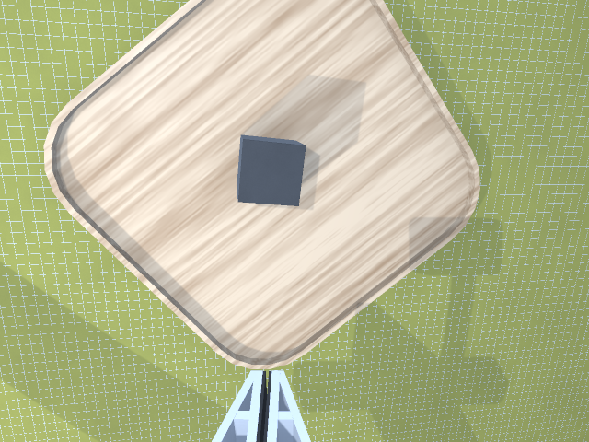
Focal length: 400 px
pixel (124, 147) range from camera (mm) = 329
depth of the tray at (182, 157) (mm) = 339
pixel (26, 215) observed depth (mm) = 334
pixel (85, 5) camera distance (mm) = 301
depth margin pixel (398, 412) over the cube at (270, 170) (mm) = 150
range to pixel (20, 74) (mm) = 306
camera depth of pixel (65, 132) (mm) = 319
